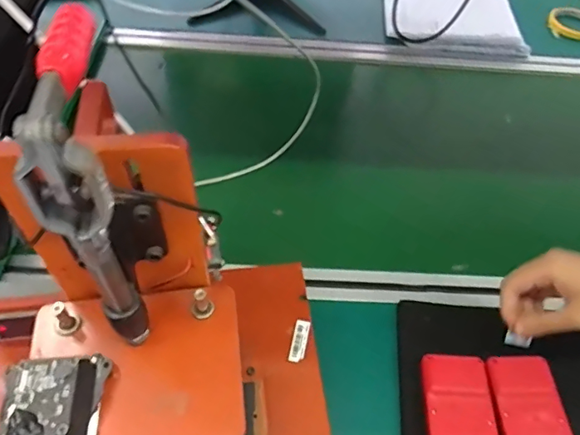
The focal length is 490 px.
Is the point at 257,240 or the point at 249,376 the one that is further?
the point at 257,240

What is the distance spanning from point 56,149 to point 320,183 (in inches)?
22.92

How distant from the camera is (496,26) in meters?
0.828

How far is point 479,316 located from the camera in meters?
0.517

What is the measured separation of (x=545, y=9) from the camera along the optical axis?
927 millimetres

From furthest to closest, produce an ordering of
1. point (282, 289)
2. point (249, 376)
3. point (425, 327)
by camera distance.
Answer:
point (425, 327) > point (282, 289) > point (249, 376)

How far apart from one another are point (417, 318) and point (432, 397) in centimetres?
9.2

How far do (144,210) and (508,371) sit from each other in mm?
381

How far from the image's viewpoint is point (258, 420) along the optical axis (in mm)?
373

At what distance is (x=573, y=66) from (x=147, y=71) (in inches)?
27.43

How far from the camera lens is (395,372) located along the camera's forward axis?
1.578 feet

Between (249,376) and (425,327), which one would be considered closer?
(249,376)

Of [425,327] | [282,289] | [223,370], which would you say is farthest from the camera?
[425,327]

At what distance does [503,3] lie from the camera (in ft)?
2.969

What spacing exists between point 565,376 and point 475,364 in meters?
0.087

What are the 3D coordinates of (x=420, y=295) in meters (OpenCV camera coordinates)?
(0.145, 0.087, 0.542)

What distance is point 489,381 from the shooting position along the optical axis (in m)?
0.460

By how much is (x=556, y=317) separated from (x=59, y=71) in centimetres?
40.4

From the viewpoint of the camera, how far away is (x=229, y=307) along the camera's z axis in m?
0.350

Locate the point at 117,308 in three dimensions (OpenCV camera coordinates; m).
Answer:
(-0.102, 0.054, 0.291)

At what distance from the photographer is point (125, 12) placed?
931 millimetres

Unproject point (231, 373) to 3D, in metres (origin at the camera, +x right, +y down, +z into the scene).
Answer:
(-0.039, 0.103, 0.323)

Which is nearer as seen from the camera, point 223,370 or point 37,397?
point 37,397
